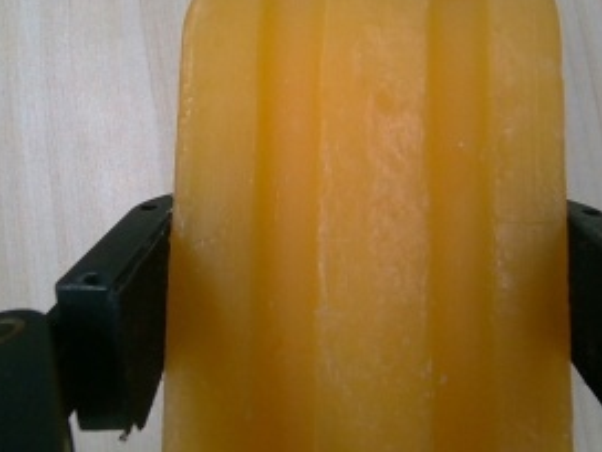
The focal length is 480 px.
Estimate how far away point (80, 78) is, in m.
0.173
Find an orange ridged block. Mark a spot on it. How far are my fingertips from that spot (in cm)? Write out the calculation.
Where the fingertips would meet: at (351, 213), depth ≈ 11.2 cm
Orange ridged block: at (368, 291), depth ≈ 7.6 cm
Forward = object depth - fingertip depth = 7.6 - 11.2 = -3.6 cm
Right of the fingertips ≈ 0.0 cm
Down from the fingertips ≈ 1.0 cm
Distance = √(forward² + right² + down²) = √((-3.6)² + 0.0² + 1.0²) = 3.7 cm
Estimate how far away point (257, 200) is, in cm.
7.9
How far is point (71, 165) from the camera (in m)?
0.170
